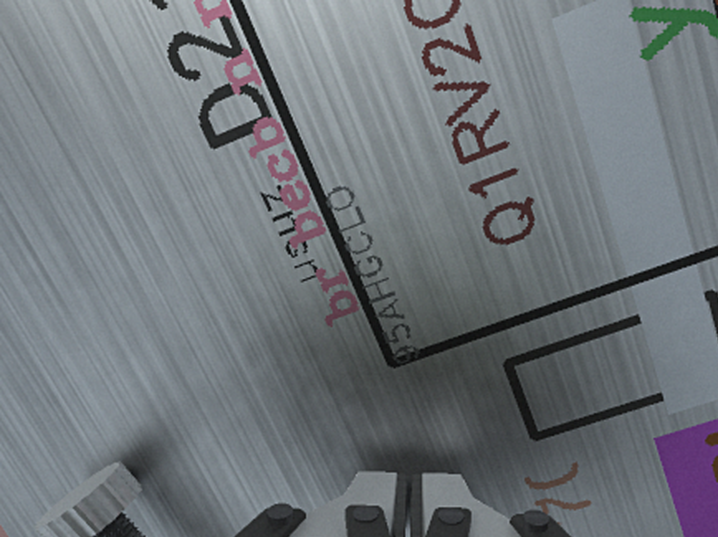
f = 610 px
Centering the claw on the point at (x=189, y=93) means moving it 3.9 centimeters left and 8.5 centimeters up.
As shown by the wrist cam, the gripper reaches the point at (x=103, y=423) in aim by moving up.
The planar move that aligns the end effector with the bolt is 6.1 centimeters left and 0.2 centimeters down.
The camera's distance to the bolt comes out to 12.6 centimeters.
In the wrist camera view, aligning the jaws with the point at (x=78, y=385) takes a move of 7.0 centimeters left and 2.7 centimeters up.
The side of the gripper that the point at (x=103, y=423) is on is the left.
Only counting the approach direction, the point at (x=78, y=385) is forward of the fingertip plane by 0.9 centimeters.
